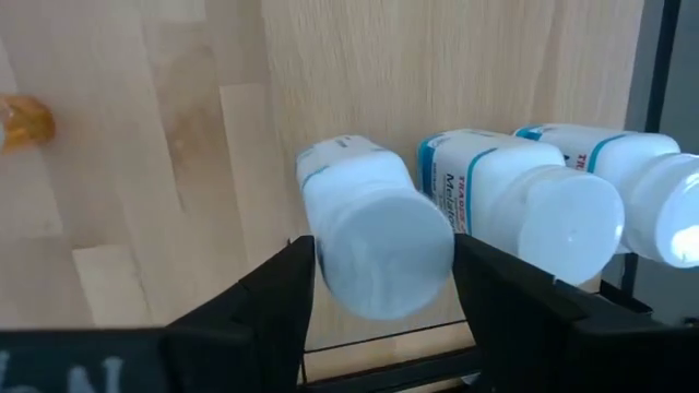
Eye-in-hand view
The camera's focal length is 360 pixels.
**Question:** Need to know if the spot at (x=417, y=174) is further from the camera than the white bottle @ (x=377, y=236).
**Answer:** yep

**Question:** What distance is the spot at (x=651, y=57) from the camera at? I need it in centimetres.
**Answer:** ~120.1 cm

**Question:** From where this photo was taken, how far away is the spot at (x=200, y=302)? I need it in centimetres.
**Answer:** ~33.0 cm

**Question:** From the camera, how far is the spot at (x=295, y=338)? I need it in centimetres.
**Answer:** ~8.8 cm

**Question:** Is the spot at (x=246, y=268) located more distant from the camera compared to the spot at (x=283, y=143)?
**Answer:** yep

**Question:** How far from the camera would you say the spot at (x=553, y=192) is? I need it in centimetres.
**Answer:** ~10.8 cm

